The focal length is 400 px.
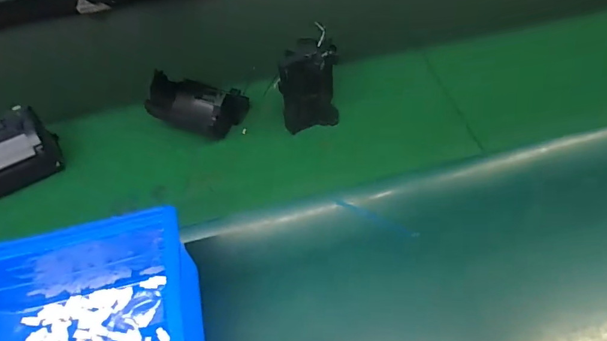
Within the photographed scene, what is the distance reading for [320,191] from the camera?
30.8 cm

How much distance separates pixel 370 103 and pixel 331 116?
0.04 metres

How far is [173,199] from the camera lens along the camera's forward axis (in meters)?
0.31

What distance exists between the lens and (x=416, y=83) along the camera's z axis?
1.195ft

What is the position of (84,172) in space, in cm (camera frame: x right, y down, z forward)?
(-17.8, 0.2, 32.8)

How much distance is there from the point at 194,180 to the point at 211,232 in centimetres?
6.0

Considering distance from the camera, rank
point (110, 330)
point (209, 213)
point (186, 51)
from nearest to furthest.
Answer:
1. point (110, 330)
2. point (209, 213)
3. point (186, 51)

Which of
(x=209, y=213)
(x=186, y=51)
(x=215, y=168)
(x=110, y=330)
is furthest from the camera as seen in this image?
(x=186, y=51)

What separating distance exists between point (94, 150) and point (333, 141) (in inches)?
7.83

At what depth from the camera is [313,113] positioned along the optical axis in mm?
345

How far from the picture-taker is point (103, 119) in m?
0.35

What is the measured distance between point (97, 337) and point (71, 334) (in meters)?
0.02

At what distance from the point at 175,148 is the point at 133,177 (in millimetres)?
41

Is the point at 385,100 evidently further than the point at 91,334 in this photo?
Yes

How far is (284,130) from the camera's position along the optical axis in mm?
342

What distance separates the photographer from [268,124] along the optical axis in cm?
34.7

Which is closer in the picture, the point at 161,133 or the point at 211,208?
the point at 211,208

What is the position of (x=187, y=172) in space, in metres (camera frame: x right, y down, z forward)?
(-0.094, 0.002, 0.327)

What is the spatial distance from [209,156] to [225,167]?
1.9 centimetres

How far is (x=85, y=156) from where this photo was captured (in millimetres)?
333

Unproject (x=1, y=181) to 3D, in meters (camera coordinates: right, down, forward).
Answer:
(-0.233, 0.009, 0.311)

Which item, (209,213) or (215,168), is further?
(215,168)

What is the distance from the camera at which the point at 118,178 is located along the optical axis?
322mm
